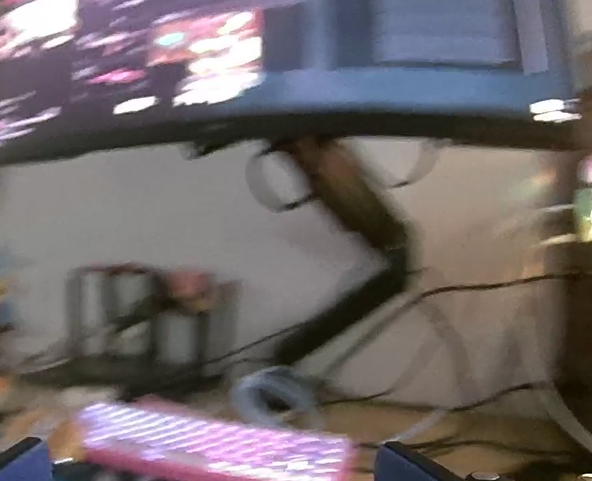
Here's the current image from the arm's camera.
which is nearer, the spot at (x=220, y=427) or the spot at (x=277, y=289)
That's the spot at (x=220, y=427).
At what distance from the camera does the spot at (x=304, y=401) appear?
Roughly 640 mm from the viewpoint.
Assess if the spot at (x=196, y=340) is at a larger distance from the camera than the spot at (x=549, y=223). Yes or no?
yes
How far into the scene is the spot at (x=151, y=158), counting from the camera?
809 mm, roughly.
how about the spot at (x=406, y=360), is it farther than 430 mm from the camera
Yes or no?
yes
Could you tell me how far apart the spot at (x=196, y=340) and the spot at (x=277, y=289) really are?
Close to 163 mm.
